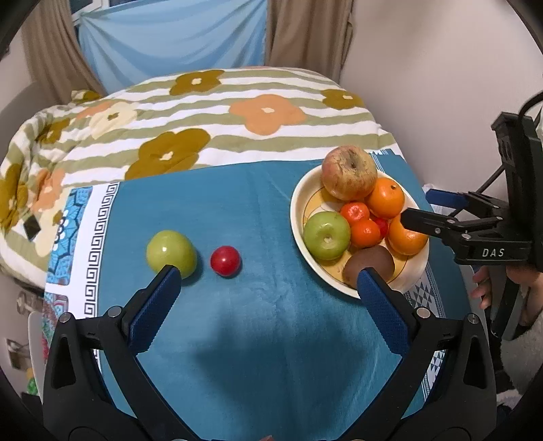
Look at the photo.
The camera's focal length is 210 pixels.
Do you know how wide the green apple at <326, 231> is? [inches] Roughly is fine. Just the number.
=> 2
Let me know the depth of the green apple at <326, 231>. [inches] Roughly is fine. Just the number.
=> 8
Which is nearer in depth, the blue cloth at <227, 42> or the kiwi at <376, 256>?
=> kiwi
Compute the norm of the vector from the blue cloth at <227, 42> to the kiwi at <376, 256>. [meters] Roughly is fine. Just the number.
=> 1.47
